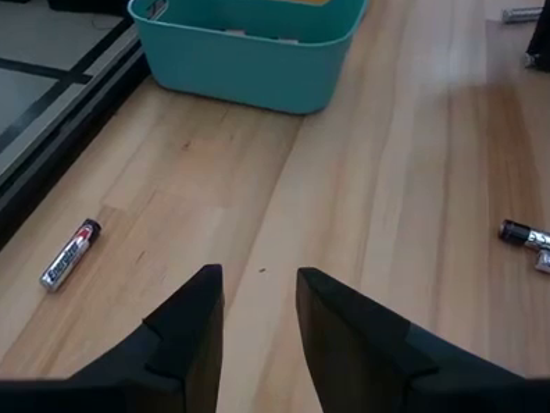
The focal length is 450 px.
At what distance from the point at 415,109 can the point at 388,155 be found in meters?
0.056

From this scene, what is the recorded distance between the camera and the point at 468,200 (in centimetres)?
27.1

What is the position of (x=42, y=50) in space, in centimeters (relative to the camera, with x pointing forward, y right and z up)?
(191.3, -105.2, 70.6)

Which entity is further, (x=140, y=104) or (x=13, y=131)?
(x=13, y=131)

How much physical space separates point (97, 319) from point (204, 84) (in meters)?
0.179

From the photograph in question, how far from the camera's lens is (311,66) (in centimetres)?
28.1

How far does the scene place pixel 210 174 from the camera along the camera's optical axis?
0.276 m

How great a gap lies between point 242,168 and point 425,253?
115 millimetres

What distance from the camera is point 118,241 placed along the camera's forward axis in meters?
0.239

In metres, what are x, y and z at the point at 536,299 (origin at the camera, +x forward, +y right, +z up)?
(0.230, 0.123, -0.044)

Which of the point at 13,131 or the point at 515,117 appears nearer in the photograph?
the point at 515,117

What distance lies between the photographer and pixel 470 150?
0.985 ft

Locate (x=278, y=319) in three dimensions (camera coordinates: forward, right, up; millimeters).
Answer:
(215, 1, -53)

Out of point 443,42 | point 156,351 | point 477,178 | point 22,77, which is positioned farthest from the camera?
point 22,77

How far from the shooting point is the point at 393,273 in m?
0.236

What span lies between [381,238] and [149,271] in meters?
0.124

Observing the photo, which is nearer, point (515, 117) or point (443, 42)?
point (515, 117)

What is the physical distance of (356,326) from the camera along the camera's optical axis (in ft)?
0.246

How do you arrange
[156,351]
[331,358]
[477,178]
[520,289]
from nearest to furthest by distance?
[156,351] < [331,358] < [520,289] < [477,178]

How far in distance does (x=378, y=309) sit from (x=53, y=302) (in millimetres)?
184

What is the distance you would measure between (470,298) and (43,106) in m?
1.795

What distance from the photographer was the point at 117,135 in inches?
11.67

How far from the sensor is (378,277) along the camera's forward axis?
0.767 ft
